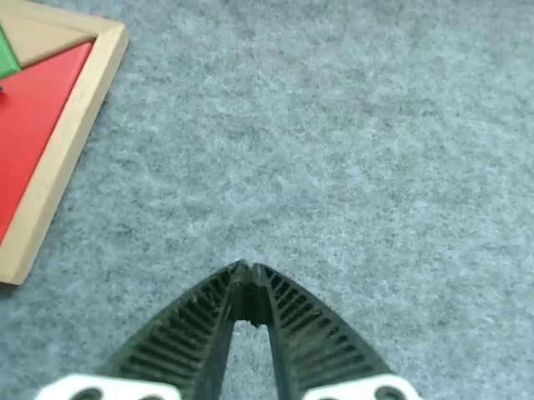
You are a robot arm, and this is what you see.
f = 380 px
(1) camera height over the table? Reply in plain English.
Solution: The camera is at 0.150 m.
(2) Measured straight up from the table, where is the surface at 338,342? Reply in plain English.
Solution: Its height is 0.057 m.
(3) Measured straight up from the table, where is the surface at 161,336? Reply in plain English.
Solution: Its height is 0.055 m.
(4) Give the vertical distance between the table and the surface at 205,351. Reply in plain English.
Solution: Its height is 0.057 m.
